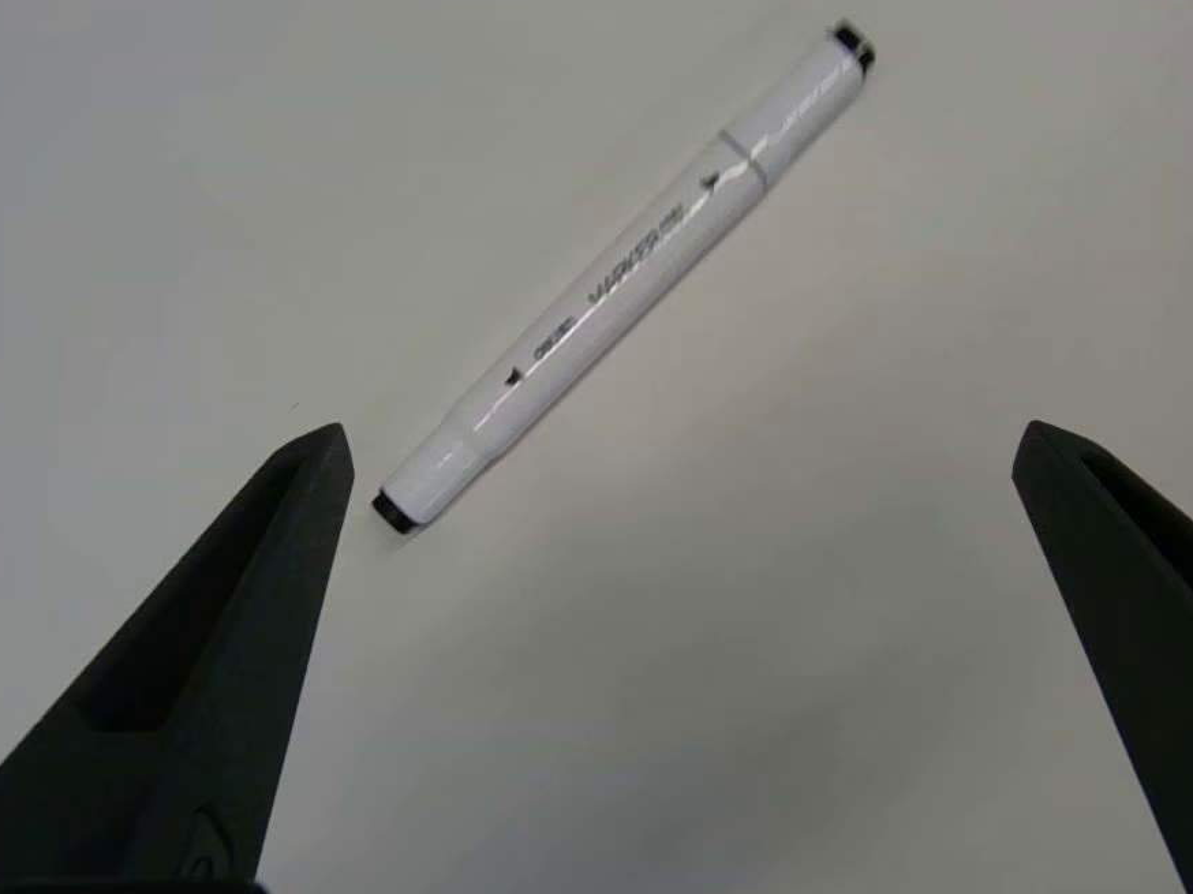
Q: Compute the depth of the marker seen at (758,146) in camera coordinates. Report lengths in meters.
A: about 0.198 m
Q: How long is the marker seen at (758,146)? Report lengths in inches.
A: about 6.2 in
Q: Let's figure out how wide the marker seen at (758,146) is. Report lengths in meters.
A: about 0.016 m
